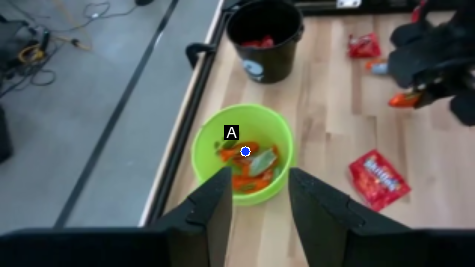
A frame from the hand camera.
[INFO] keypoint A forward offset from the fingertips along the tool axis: 29.8 cm
